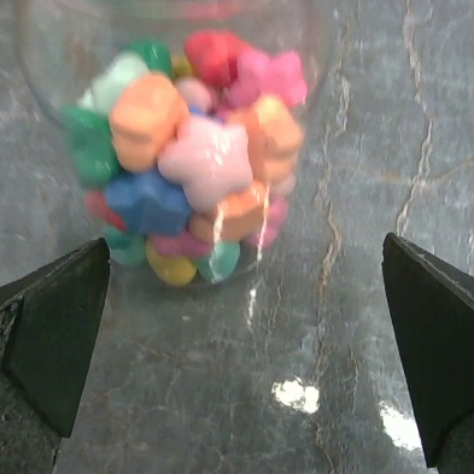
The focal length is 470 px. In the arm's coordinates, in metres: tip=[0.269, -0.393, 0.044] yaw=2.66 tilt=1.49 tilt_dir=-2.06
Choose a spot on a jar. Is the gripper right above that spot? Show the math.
Jar: at (179, 170)
Spot straight below the gripper: (246, 250)
Offset right in the picture ~ -0.017 m
Offset up in the picture ~ -0.001 m
Picture right, in the arm's axes = (cos(yaw), sin(yaw)) = (cos(2.66), sin(2.66)) = (-0.886, 0.463)
Picture up, in the arm's axes = (-sin(yaw), cos(yaw)) = (-0.463, -0.886)
Move = offset right * picture right + offset up * picture up = -0.017 * (-0.886, 0.463) + (-0.001) * (-0.463, -0.886) = (0.016, -0.007) m
Target = tip + move = (0.269, -0.393) + (0.016, -0.007) = (0.285, -0.400) m
Length of the move = sqrt(0.016**2 + (-0.007)**2) = 0.017 m
Lined up (within 0.02 m)? 0.017 < 0.02, so yes
